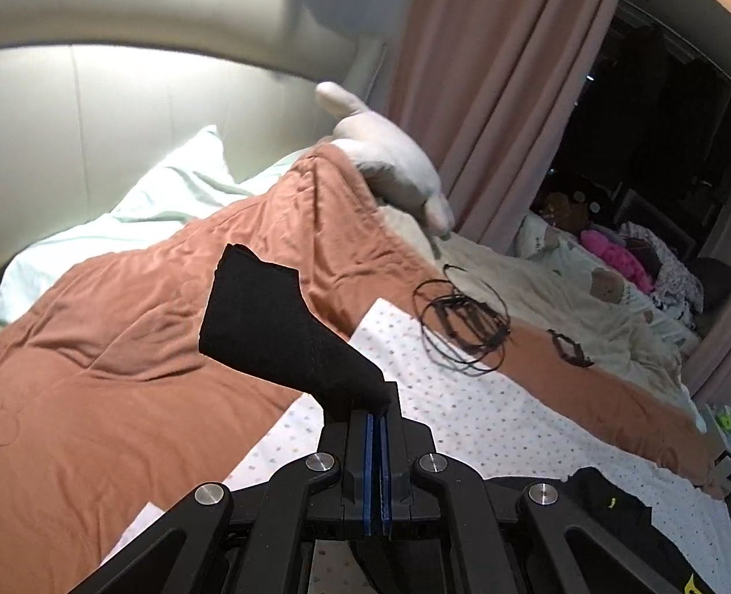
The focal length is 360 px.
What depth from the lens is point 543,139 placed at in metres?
1.093

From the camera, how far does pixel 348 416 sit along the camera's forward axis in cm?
10.1

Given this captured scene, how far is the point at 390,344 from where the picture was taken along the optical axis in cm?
59.8

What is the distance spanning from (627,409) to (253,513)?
0.842m

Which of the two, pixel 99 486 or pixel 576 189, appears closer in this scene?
pixel 99 486

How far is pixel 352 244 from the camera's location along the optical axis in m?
0.666

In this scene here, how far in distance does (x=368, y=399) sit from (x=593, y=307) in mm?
1206

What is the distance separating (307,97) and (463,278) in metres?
0.747

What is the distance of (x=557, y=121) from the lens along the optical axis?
1.044 m

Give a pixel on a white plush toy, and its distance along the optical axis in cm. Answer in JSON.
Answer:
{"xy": [393, 158], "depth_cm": 75.6}

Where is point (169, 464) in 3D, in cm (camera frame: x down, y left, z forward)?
(18.5, 21.8, 31.9)

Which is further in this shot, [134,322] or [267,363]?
[134,322]

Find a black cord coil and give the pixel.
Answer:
[462,325]

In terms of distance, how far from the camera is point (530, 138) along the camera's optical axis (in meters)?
1.110

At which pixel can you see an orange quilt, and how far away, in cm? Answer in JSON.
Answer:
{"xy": [110, 360], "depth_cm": 36.4}

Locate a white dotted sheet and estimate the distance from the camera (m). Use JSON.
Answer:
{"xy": [485, 418], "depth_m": 0.561}

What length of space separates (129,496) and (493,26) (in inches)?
62.33

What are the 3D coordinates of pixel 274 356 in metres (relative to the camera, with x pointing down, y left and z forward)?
(0.015, 0.023, 0.089)

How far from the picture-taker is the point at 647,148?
1.326 metres

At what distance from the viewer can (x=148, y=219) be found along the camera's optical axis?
0.562m

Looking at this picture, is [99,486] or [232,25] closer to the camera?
[99,486]
